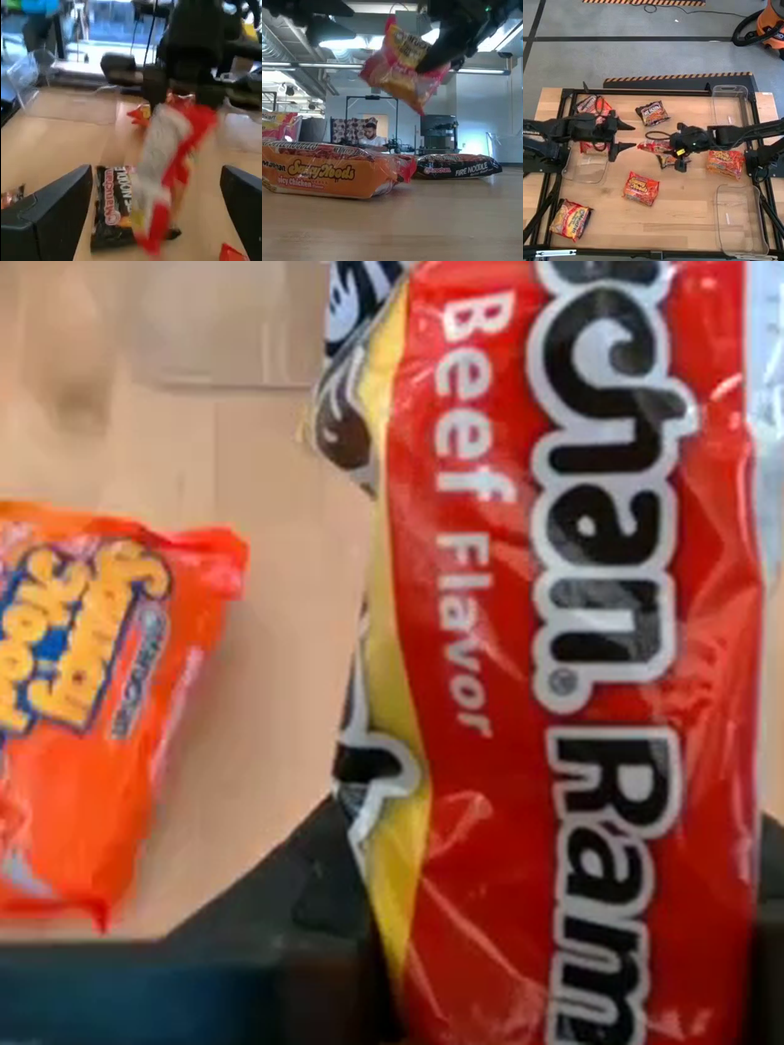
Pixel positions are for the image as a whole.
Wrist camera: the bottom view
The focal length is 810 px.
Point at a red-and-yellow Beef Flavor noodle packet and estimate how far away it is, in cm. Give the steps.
Pixel: (572, 577)
Opposite edges: (355, 650), (760, 650)
Span in pixels = 760 - 355 = 405 px
Real span: about 3.3 cm
Distance = focal length * real span / span in pixels = 810 * 3.3 / 405 = 6.6 cm
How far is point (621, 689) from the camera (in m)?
0.063
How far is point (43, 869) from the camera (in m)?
0.233
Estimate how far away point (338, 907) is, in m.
0.063
